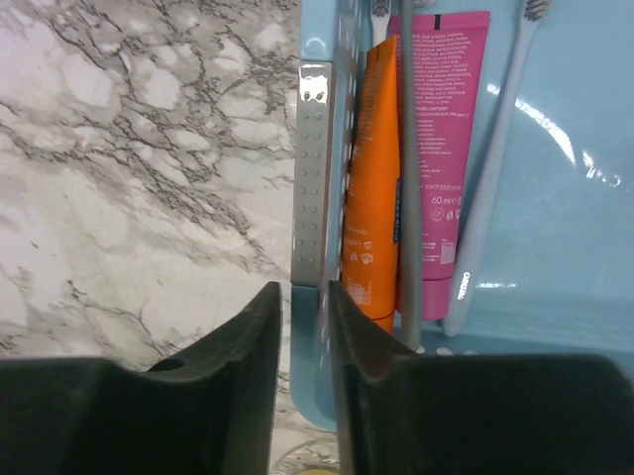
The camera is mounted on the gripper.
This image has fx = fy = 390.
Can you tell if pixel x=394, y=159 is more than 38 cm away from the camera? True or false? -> false
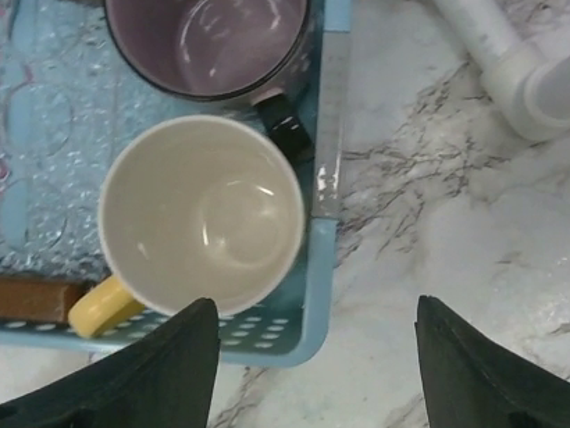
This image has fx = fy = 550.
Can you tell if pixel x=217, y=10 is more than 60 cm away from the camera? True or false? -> false
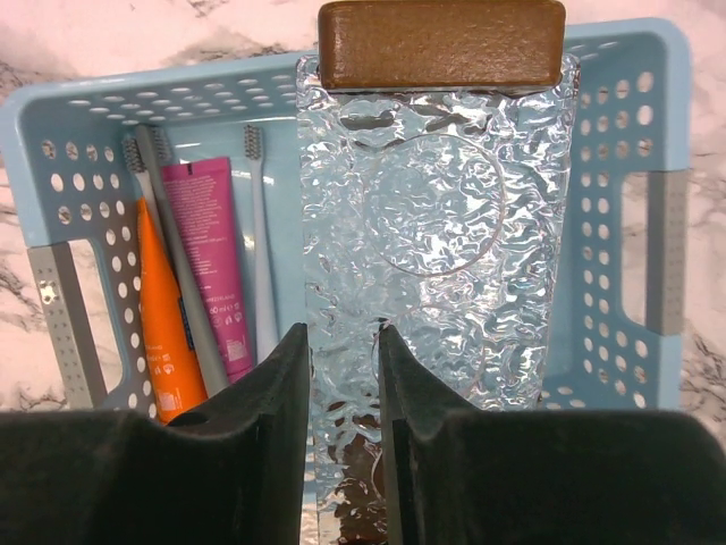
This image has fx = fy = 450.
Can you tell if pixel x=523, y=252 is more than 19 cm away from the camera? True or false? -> false
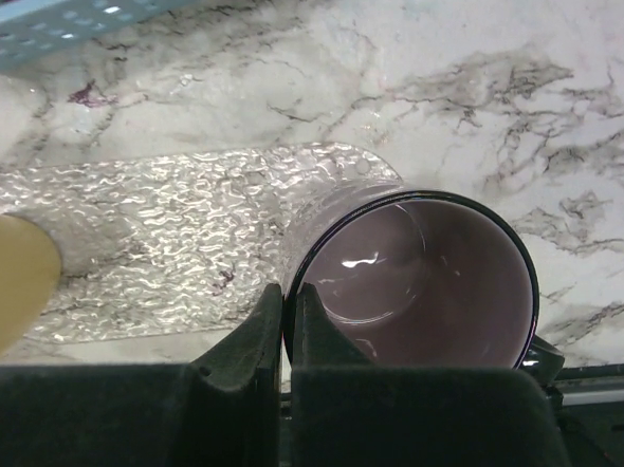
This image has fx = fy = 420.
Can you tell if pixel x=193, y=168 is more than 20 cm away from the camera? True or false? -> true
